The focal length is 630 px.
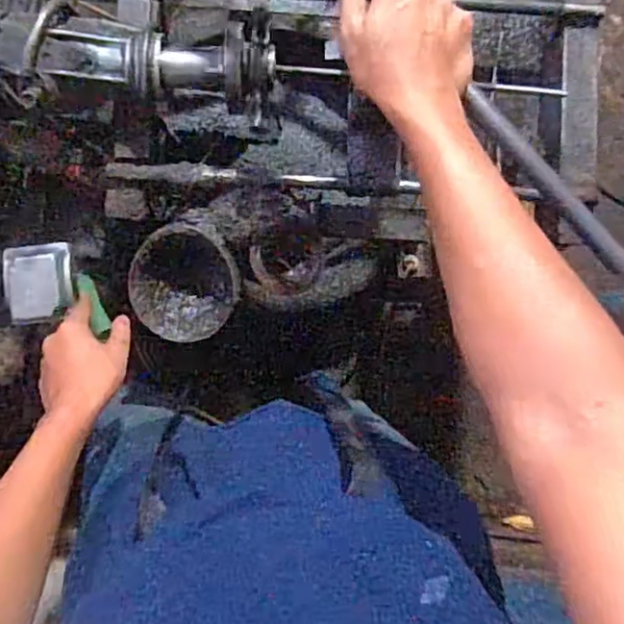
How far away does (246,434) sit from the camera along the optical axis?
21.73 inches

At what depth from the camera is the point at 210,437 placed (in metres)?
0.555

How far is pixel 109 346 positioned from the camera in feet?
1.962

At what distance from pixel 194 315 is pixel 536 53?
1.653 feet

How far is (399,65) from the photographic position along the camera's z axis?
0.421 meters

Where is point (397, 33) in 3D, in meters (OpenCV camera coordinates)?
(0.061, -0.198, 0.426)

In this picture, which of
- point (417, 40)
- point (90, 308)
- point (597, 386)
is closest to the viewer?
point (597, 386)

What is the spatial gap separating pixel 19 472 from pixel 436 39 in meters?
0.435

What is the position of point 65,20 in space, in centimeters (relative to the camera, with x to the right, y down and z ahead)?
(-24.1, -28.3, 57.9)

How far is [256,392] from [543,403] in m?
0.437

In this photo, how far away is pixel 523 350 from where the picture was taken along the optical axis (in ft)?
1.138

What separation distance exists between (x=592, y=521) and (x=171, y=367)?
0.504 m

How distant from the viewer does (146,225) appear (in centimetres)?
67.2

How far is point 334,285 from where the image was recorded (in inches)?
29.38

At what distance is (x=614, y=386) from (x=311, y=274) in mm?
445

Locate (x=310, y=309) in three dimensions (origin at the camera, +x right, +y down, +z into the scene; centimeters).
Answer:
(-0.3, -0.6, 74.7)

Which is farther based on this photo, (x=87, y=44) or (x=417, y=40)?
(x=87, y=44)

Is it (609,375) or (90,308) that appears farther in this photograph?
(90,308)

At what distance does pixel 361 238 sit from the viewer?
2.423ft

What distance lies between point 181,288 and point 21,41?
29.9cm

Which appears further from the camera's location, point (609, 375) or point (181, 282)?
point (181, 282)

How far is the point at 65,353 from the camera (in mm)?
584

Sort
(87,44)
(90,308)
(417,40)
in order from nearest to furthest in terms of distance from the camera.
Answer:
(417,40) < (87,44) < (90,308)
